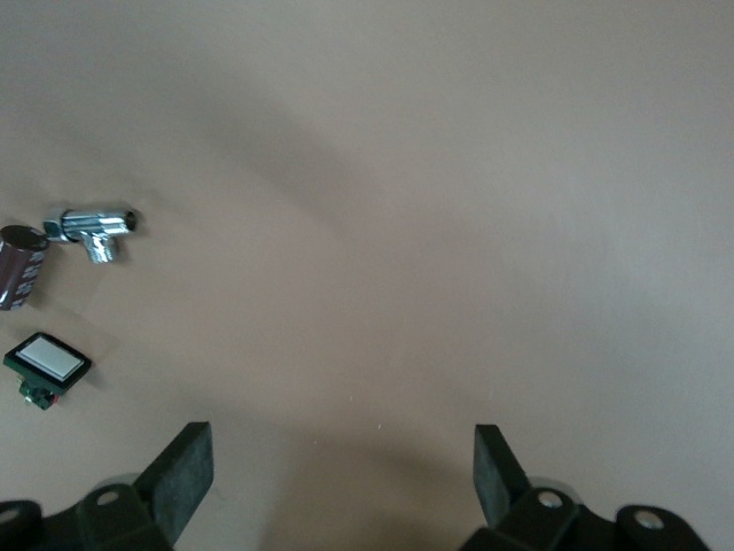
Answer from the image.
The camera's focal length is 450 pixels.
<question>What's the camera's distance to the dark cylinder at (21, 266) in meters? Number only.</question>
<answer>0.321</answer>
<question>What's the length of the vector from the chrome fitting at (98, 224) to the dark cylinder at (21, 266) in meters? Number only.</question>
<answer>0.071</answer>
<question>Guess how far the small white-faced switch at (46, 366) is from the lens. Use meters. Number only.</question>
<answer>0.348</answer>
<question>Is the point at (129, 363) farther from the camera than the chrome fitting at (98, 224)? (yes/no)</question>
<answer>Yes.</answer>
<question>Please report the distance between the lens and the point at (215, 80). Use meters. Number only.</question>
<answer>0.287</answer>
